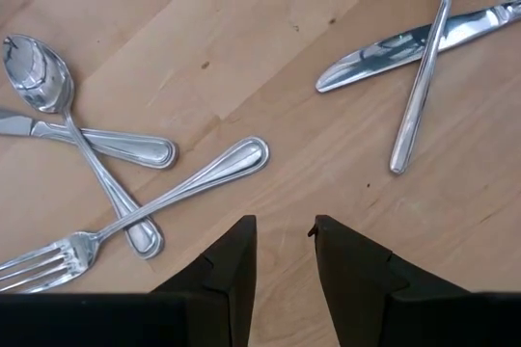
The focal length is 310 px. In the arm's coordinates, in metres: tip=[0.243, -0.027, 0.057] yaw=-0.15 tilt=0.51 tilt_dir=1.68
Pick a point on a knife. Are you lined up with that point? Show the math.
Knife: at (57, 130)
Spot straight below the gripper: (289, 227)
Gap right in the picture ≈ -0.158 m
Gap up in the picture ≈ 0.065 m
Picture right, in the arm's axes = (cos(yaw), sin(yaw)) = (cos(-0.15), sin(-0.15)) = (0.989, -0.149)
Picture up, in the arm's axes = (-sin(yaw), cos(yaw)) = (0.149, 0.989)
Move = gap right × picture right + gap up × picture up = -0.158 × (0.989, -0.149) + 0.065 × (0.149, 0.989) = (-0.147, 0.088) m
New position = tip + move = (0.243, -0.027) + (-0.147, 0.088) = (0.096, 0.061) m
Distance to move = √((-0.147)² + 0.088²) = 0.171 m
Lined up (within 0.02 m)? 0.171 ≥ 0.02, so no
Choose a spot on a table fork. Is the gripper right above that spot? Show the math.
Table fork: at (116, 226)
Spot straight below the gripper: (289, 227)
Gap right in the picture ≈ -0.108 m
Gap up in the picture ≈ 0.000 m
Picture right, in the arm's axes = (cos(yaw), sin(yaw)) = (cos(-0.15), sin(-0.15)) = (0.989, -0.149)
Picture up, in the arm's axes = (-sin(yaw), cos(yaw)) = (0.149, 0.989)
Move = gap right × picture right + gap up × picture up = -0.108 × (0.989, -0.149) + 0.000 × (0.149, 0.989) = (-0.107, 0.016) m
New position = tip + move = (0.243, -0.027) + (-0.107, 0.016) = (0.136, -0.011) m
Distance to move = √((-0.107)² + 0.016²) = 0.108 m
Lined up (within 0.02 m)? 0.108 ≥ 0.02, so no
